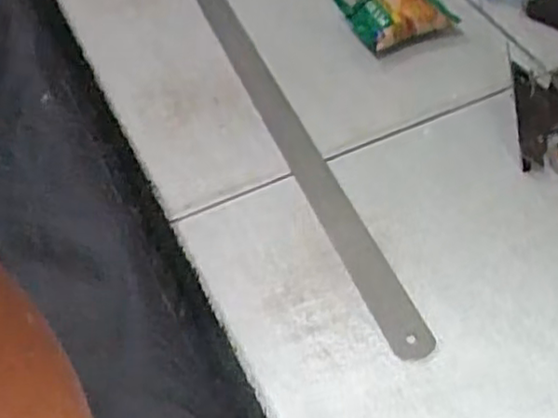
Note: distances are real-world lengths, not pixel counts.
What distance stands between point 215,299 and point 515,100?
0.998 feet

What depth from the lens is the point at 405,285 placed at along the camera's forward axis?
0.504m

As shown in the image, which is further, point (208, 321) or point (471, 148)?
point (471, 148)

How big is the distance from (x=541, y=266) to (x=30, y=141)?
0.444 m

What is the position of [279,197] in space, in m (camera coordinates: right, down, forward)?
(0.001, -0.009, 0.553)

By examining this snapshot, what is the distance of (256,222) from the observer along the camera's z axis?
1.766 ft

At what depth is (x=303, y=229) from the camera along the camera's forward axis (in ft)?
1.747

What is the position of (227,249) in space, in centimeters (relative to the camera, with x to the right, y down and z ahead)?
(-3.9, 3.0, 52.3)

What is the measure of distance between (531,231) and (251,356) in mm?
232

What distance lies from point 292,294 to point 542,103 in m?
0.269

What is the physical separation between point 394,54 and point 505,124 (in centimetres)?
12.0

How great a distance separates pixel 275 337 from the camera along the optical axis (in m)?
0.481

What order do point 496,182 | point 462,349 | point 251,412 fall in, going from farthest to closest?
point 496,182 > point 462,349 > point 251,412

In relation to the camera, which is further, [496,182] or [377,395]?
[496,182]

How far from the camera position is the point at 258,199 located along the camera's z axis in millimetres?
553

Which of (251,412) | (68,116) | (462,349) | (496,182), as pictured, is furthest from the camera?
(68,116)

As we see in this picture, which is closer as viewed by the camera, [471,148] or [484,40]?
[471,148]

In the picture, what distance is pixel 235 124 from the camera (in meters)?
0.581

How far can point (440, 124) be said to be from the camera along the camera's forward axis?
0.593 meters

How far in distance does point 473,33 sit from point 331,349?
0.333 m

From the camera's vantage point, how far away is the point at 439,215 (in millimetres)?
537

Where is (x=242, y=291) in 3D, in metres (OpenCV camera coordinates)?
(-0.026, 0.059, 0.499)

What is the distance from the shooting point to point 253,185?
557 millimetres
